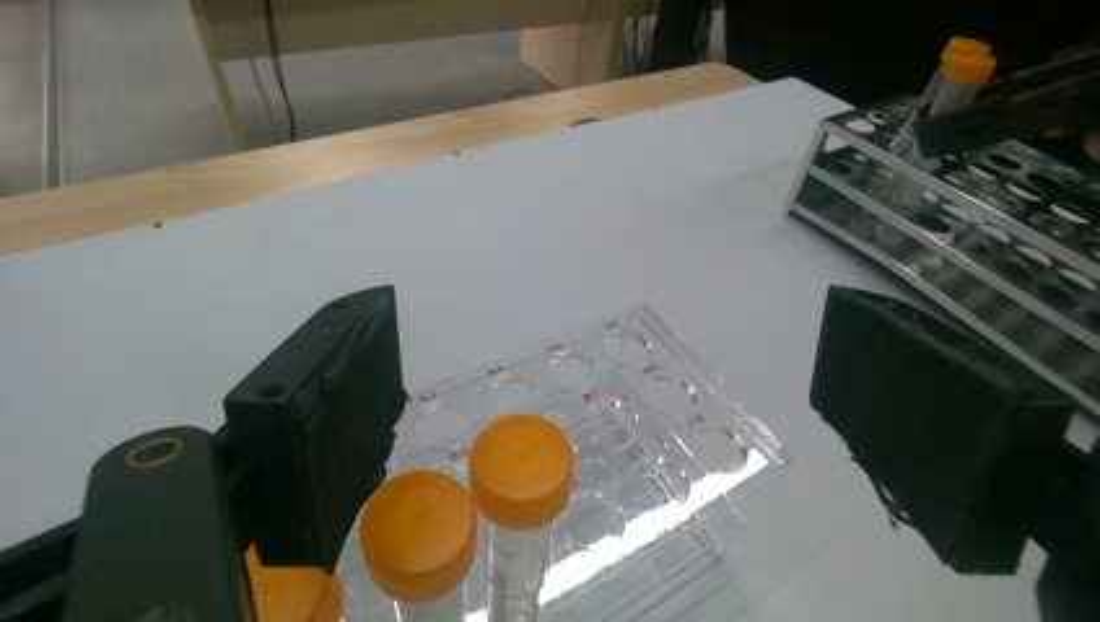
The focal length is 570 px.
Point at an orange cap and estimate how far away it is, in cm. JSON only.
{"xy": [520, 454], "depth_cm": 11.1}
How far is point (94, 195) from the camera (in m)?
0.383
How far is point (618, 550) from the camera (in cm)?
15.4
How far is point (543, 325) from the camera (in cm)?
30.5
